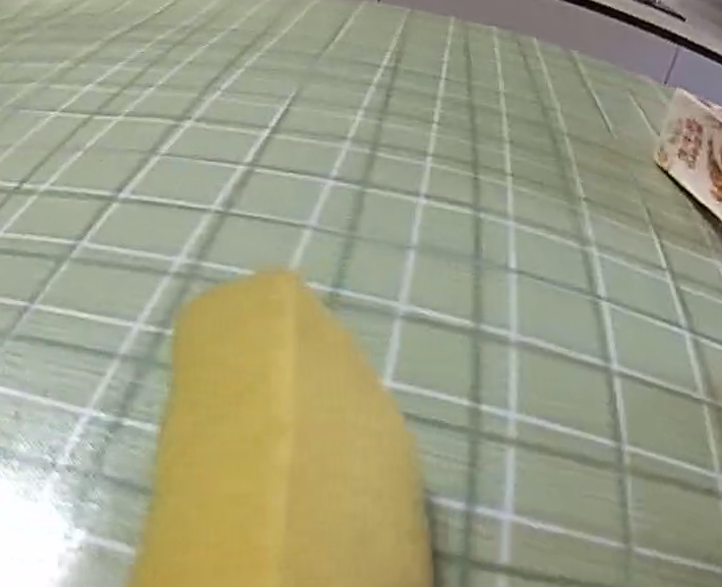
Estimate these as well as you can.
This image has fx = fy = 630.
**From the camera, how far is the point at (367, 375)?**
11.8 centimeters

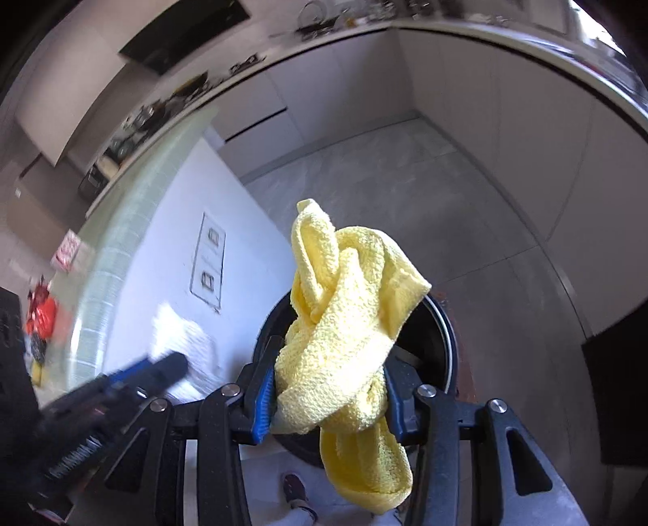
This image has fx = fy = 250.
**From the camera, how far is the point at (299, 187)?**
150.8 centimeters

